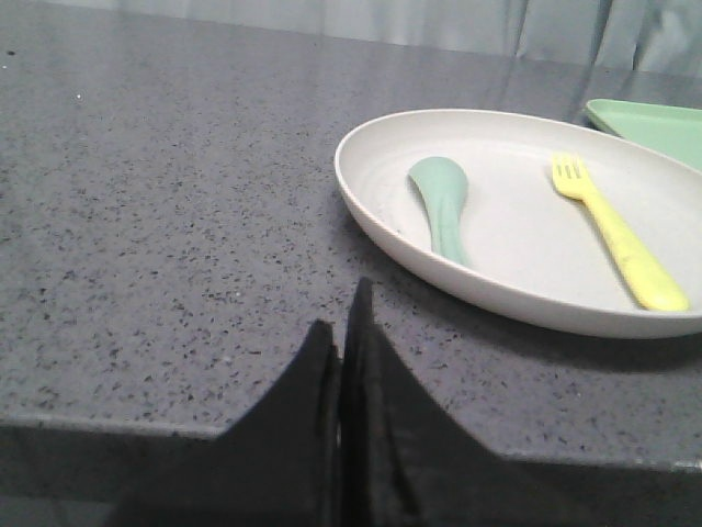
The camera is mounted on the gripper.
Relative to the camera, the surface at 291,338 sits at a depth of 20.7 cm.
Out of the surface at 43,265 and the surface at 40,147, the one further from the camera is the surface at 40,147.
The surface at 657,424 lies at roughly 19.0 cm from the camera.
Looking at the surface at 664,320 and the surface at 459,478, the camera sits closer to the surface at 459,478.
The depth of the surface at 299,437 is 7.2 cm.
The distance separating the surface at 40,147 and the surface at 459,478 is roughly 34.3 cm.
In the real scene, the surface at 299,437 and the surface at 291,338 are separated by 13.6 cm, point to point.
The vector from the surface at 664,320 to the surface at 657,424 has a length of 3.7 cm.
